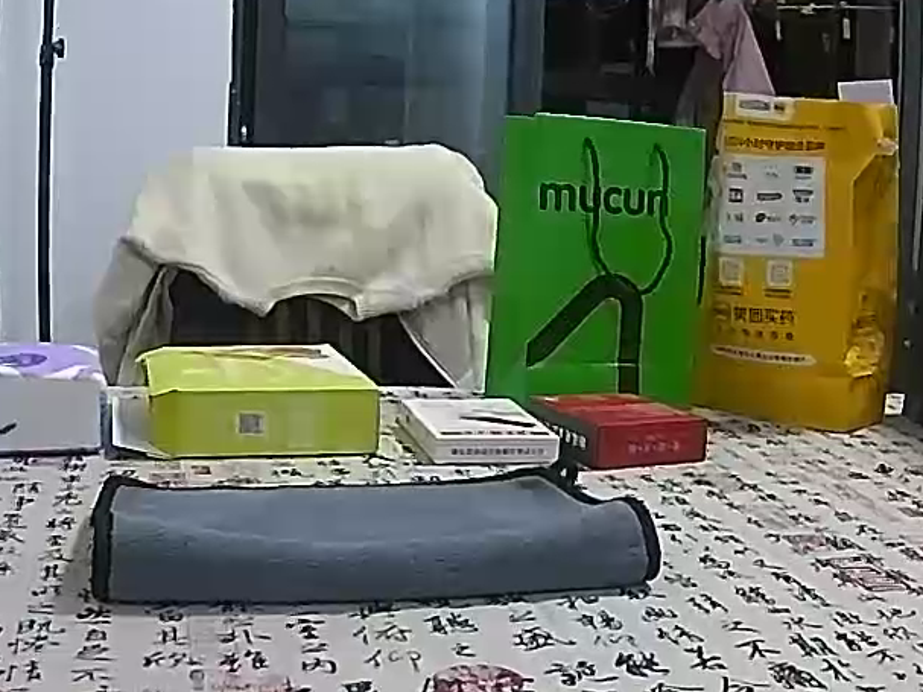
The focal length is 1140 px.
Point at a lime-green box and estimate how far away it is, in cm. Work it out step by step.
Pixel: (248, 396)
Opposite edges: (150, 402), (380, 399)
Span in the image = √((380 - 150)² + (402 - 399)²) = 230 px
Real span ≈ 17.0 cm
Distance from the camera = focal length · real span / span in the image = 1140 · 17.0 / 230 = 84.3 cm
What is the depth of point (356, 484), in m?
0.731
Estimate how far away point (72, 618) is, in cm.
53.0
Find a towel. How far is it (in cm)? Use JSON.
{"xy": [374, 230], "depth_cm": 179.1}
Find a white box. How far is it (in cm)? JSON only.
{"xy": [37, 396], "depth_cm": 80.4}
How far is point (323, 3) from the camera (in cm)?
236.8
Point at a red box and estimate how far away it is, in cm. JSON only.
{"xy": [612, 429], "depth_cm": 83.8}
